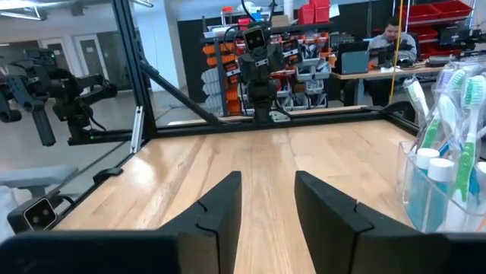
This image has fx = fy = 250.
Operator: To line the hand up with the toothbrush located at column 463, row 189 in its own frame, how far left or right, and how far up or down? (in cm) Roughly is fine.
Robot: 22 right, 8 down
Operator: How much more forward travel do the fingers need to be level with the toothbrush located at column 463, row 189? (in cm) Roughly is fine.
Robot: 12
